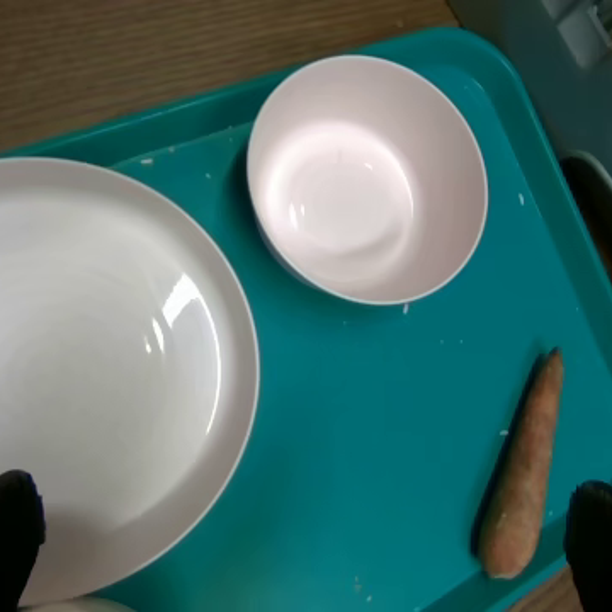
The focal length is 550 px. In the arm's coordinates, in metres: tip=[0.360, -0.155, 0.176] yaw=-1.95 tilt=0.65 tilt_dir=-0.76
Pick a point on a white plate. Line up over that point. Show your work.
White plate: at (19, 332)
Spot straight below the gripper: (200, 428)
Gap right in the image ~ -0.082 m
Gap up in the image ~ 0.042 m
Image right, in the arm's axes = (cos(yaw), sin(yaw)) = (cos(-1.95), sin(-1.95)) = (-0.370, -0.929)
Image up, in the arm's axes = (-sin(yaw), cos(yaw)) = (0.929, -0.370)
Move = gap right * image right + gap up * image up = -0.082 * (-0.370, -0.929) + 0.042 * (0.929, -0.370) = (0.069, 0.061) m
Target = tip + move = (0.360, -0.155) + (0.069, 0.061) = (0.429, -0.094) m
Length of the move = sqrt(0.069**2 + 0.061**2) = 0.092 m
Lined up before the move (within 0.02 m)? 0.092 >= 0.02, so no
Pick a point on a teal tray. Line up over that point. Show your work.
Teal tray: at (332, 532)
Spot straight below the gripper: (200, 428)
Gap right in the image ~ 0.069 m
Gap up in the image ~ -0.053 m
Image right, in the arm's axes = (cos(yaw), sin(yaw)) = (cos(-1.95), sin(-1.95)) = (-0.370, -0.929)
Image up, in the arm's axes = (-sin(yaw), cos(yaw)) = (0.929, -0.370)
Move = gap right * image right + gap up * image up = 0.069 * (-0.370, -0.929) + (-0.053) * (0.929, -0.370) = (-0.075, -0.044) m
Target = tip + move = (0.360, -0.155) + (-0.075, -0.044) = (0.285, -0.199) m
Length of the move = sqrt((-0.075)**2 + (-0.044)**2) = 0.087 m
Lined up before the move (within 0.02 m)? 0.087 >= 0.02, so no
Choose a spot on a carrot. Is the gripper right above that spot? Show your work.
Carrot: at (505, 536)
Spot straight below the gripper: (200, 428)
Gap right in the image ~ 0.154 m
Gap up in the image ~ -0.055 m
Image right, in the arm's axes = (cos(yaw), sin(yaw)) = (cos(-1.95), sin(-1.95)) = (-0.370, -0.929)
Image up, in the arm's axes = (-sin(yaw), cos(yaw)) = (0.929, -0.370)
Move = gap right * image right + gap up * image up = 0.154 * (-0.370, -0.929) + (-0.055) * (0.929, -0.370) = (-0.108, -0.123) m
Target = tip + move = (0.360, -0.155) + (-0.108, -0.123) = (0.252, -0.278) m
Length of the move = sqrt((-0.108)**2 + (-0.123)**2) = 0.164 m
Lined up (within 0.02 m)? 0.164 >= 0.02, so no
